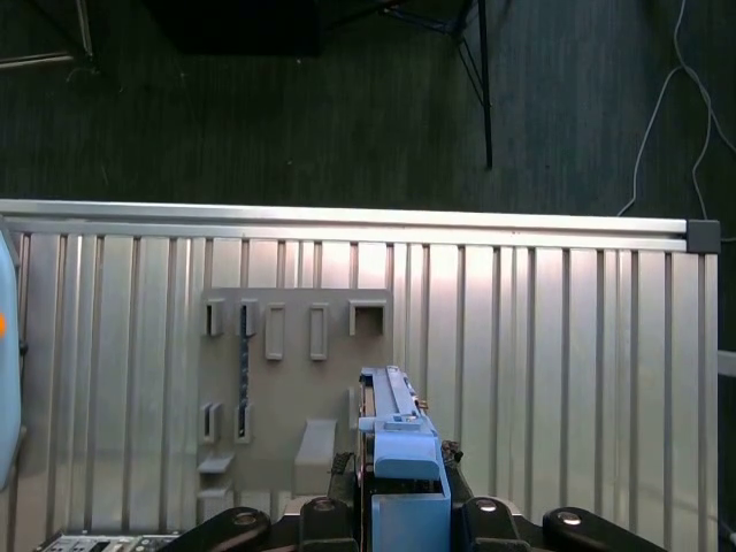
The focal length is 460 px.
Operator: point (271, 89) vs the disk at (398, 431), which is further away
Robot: The farther one is point (271, 89).
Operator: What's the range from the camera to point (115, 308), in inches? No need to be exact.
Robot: That's 19in.
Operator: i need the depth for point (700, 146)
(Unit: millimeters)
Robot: The camera is 1376mm from point (700, 146).
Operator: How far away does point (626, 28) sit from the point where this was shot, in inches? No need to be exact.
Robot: The depth is 55in.
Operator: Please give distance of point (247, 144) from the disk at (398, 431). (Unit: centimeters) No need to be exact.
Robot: Roughly 131cm in a straight line.
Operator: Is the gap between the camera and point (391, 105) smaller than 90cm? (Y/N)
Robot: N
